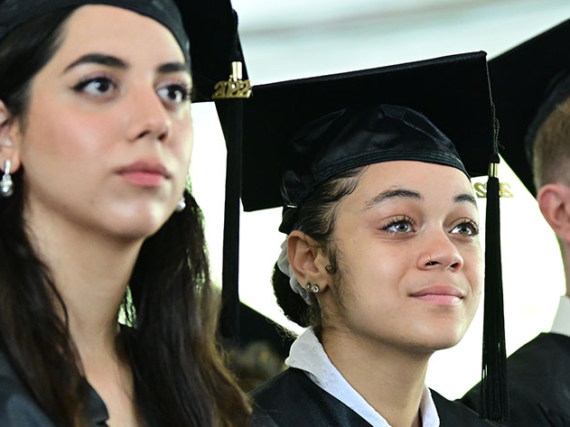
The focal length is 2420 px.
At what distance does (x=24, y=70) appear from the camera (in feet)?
12.0

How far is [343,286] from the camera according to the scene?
4.77 metres

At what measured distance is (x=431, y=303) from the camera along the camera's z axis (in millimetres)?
4571

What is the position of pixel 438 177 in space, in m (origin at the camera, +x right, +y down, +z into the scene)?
(0.31, -0.07, 4.82)

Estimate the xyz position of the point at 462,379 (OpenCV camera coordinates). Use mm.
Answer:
(667, 623, 9064)

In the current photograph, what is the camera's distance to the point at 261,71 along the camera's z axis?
9.42 m

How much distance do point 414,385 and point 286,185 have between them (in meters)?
0.57

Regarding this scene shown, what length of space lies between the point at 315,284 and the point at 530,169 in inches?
68.3

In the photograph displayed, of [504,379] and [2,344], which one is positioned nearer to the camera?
[2,344]

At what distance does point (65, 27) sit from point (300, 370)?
4.37ft

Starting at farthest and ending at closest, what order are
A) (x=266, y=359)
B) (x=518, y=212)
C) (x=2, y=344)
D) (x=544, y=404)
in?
(x=518, y=212) > (x=266, y=359) > (x=544, y=404) > (x=2, y=344)

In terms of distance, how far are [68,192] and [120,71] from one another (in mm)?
231

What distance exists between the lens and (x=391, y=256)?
4.65 metres

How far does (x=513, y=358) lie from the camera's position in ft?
19.8

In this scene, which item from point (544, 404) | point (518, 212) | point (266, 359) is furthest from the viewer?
point (518, 212)

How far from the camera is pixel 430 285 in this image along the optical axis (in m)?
4.58

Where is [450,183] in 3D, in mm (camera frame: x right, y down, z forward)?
(329, -59, 4819)

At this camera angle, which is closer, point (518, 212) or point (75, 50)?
point (75, 50)

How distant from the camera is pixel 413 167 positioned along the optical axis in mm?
4829

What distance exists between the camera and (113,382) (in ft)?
12.6

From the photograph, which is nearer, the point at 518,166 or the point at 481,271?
the point at 481,271

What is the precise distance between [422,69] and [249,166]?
490 mm

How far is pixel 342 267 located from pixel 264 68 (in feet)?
15.4
